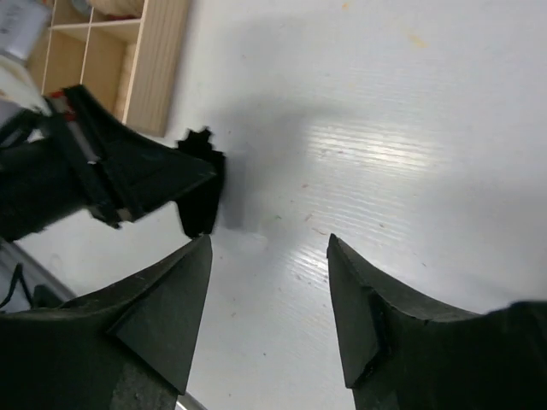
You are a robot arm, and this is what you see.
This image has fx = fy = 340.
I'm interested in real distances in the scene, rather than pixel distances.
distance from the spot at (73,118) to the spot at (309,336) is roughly 24.0 cm
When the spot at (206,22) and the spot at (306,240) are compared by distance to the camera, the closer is the spot at (306,240).
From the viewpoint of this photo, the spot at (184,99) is 37.8 cm away.
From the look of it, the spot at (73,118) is 22.0 cm from the camera.
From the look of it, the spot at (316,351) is 27.6 cm from the camera.
